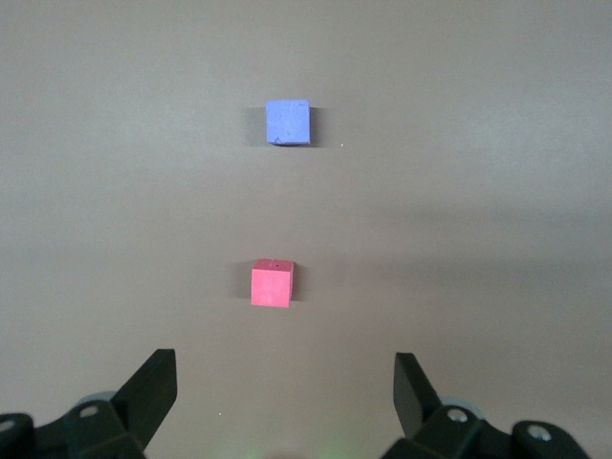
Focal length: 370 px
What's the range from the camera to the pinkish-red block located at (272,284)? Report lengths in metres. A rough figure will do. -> 0.57 m
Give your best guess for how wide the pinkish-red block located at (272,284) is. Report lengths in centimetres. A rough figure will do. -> 7 cm
